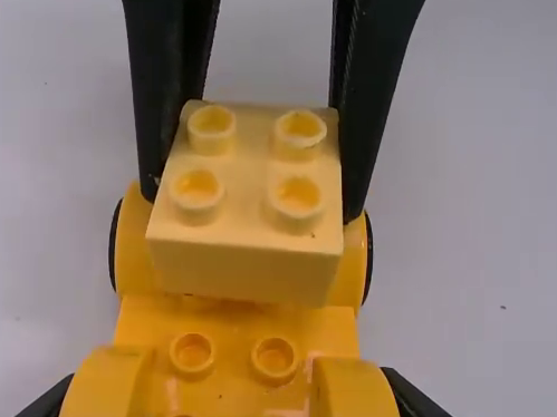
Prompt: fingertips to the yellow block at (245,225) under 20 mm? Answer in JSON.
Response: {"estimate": false}

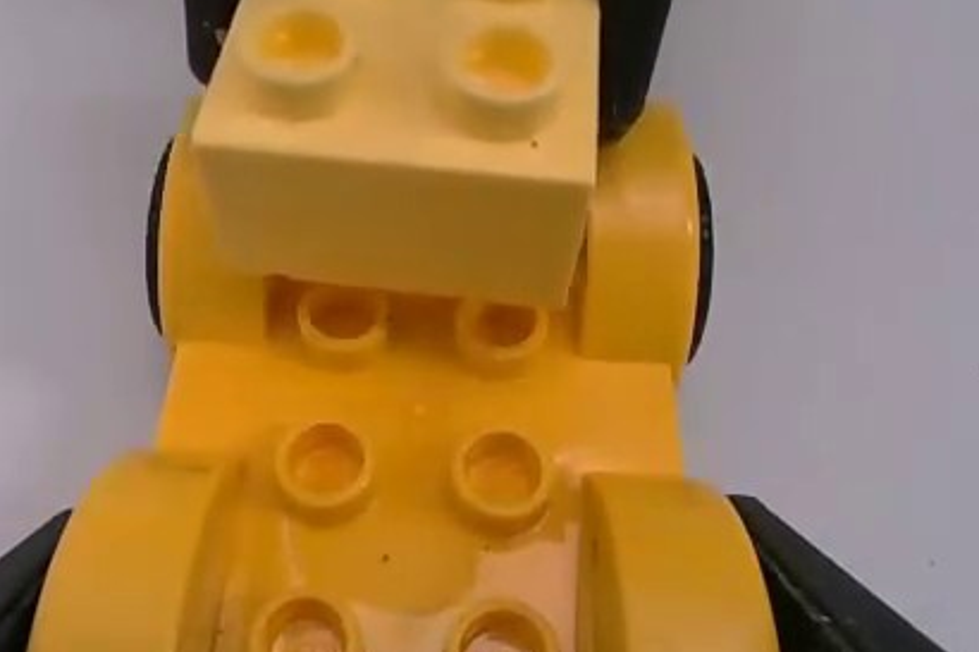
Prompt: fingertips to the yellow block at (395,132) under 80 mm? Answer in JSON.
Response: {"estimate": true}

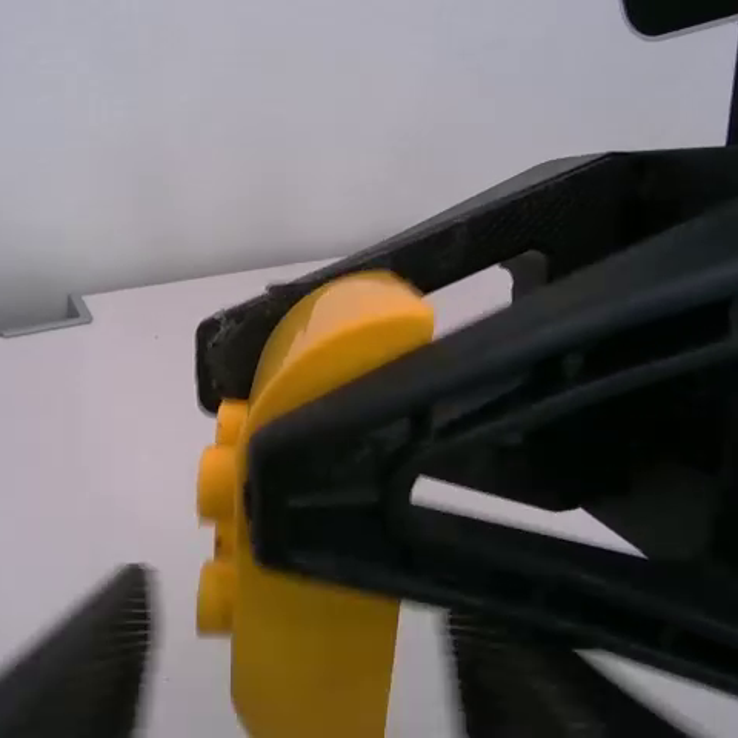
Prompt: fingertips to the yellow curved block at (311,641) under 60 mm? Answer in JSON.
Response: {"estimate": true}

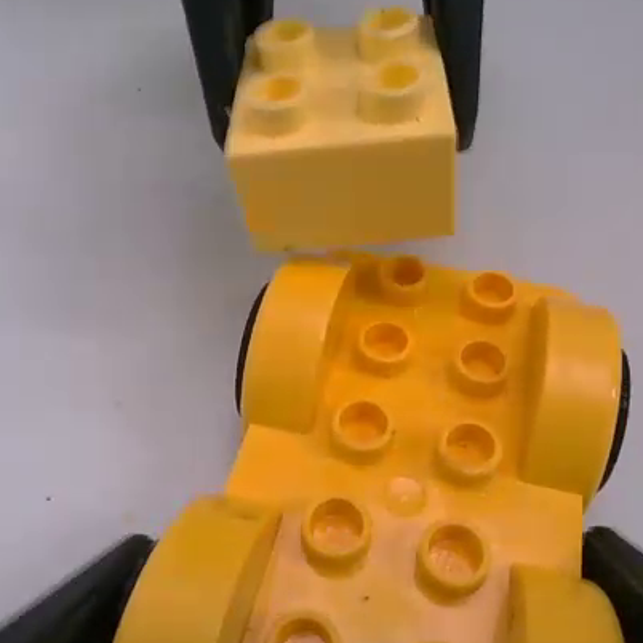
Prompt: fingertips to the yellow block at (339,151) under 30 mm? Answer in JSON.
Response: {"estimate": false}

